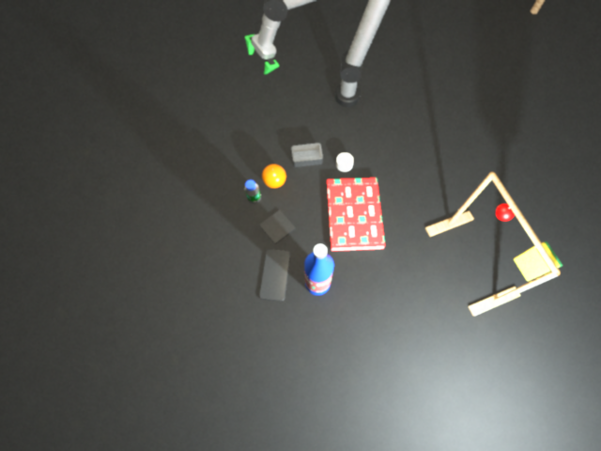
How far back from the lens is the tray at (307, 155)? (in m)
1.34
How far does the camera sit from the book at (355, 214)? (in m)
1.23
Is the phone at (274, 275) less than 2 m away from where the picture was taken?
yes
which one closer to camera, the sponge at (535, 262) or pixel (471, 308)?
sponge at (535, 262)
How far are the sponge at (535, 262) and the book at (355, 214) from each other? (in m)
0.52
